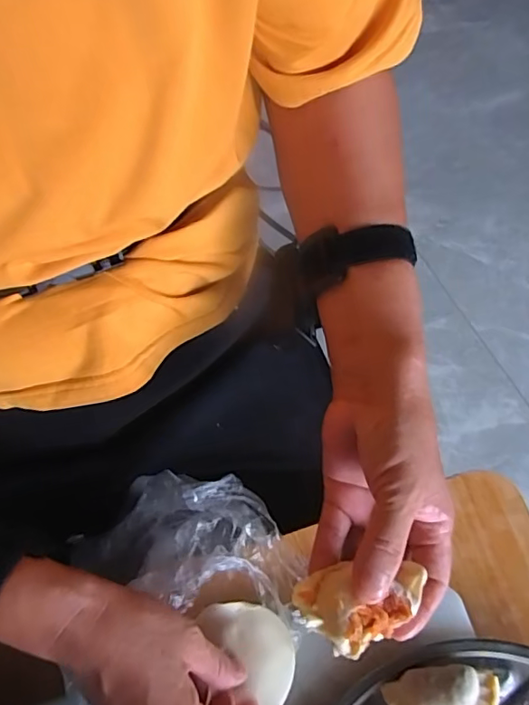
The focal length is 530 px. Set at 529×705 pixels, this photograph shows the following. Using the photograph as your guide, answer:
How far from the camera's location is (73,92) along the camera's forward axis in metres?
0.21

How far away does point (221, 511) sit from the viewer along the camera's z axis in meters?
0.38

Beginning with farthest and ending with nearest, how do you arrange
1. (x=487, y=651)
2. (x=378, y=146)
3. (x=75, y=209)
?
(x=487, y=651) > (x=378, y=146) > (x=75, y=209)

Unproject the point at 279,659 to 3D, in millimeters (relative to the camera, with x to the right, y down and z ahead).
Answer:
(10, 210, 350)

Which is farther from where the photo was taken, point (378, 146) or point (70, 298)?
point (378, 146)

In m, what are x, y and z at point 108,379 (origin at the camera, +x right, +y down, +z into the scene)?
(-0.090, 0.016, 0.302)

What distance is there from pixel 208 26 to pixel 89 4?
0.05 metres

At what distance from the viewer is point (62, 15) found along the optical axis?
0.19 m

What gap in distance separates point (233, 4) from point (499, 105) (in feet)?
3.91

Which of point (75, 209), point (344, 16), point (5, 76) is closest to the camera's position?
point (5, 76)

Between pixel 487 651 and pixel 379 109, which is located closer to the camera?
pixel 379 109

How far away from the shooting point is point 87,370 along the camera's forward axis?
0.30 m

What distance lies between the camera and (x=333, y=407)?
1.011 ft

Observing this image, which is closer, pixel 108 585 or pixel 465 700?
pixel 108 585

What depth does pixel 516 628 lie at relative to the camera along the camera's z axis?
0.39m

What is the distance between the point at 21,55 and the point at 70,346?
0.14 m

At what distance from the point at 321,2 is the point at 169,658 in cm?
35.0

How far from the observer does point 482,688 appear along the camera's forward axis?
0.34 m

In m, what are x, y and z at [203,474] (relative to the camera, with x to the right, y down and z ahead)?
(-0.051, 0.102, 0.431)

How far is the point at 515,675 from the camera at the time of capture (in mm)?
357

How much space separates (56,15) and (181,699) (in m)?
0.32

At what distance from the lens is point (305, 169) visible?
0.33 metres

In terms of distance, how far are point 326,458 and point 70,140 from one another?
0.694 ft
